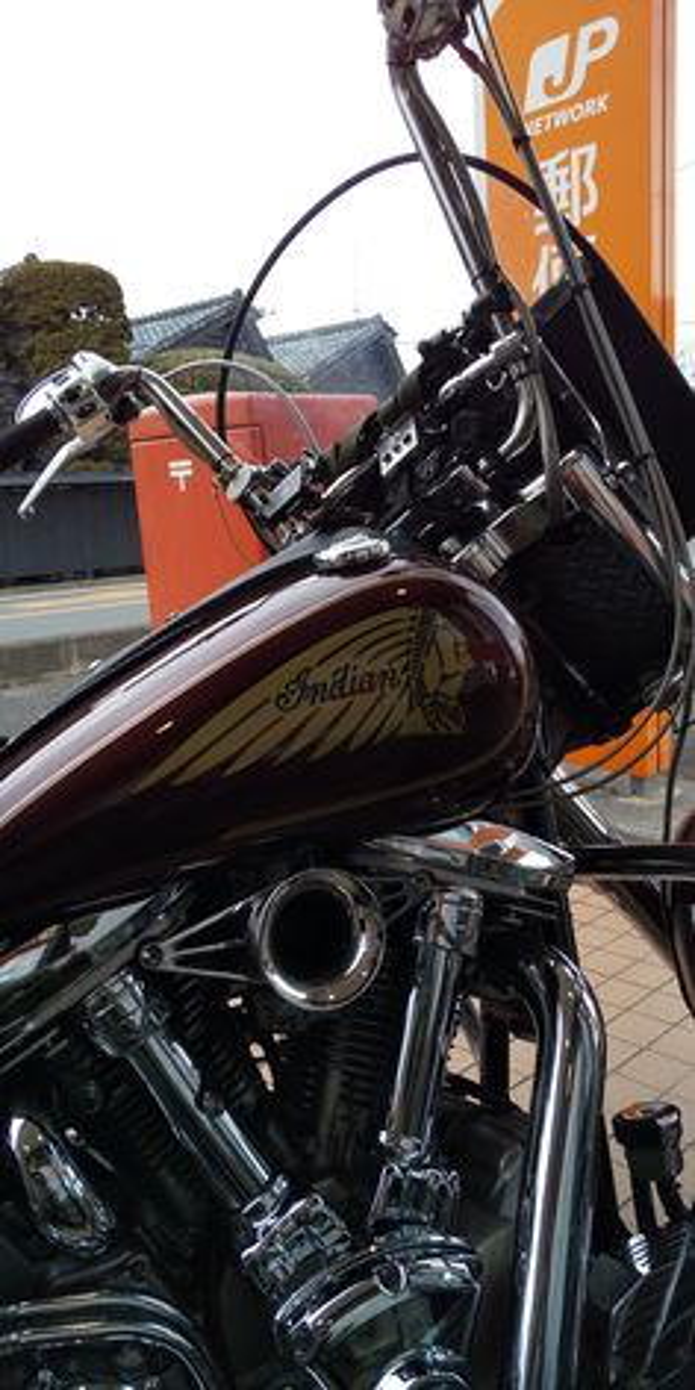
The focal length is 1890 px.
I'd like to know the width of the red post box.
0.43 m
